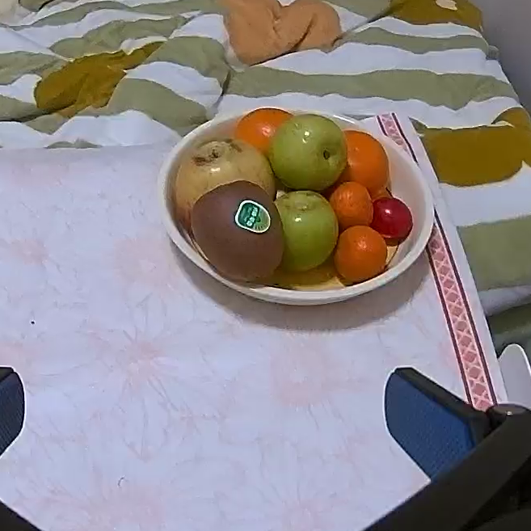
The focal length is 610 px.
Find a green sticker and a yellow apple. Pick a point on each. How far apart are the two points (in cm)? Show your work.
Green sticker: pixel (254, 216), depth ≈ 35.6 cm
Yellow apple: pixel (221, 168), depth ≈ 39.8 cm
Difference across the image ≈ 3.7 cm
Depth difference = 39.8 - 35.6 = 4.2 cm
Total distance = √(difference across the image² + depth difference²) = √(3.7² + 4.2²) = 5.6 cm
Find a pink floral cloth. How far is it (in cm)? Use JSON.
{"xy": [47, 301], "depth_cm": 40.6}
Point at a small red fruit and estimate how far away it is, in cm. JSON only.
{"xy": [392, 218], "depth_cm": 41.4}
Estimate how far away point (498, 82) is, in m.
0.88
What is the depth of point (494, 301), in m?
0.60
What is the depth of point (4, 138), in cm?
83.9
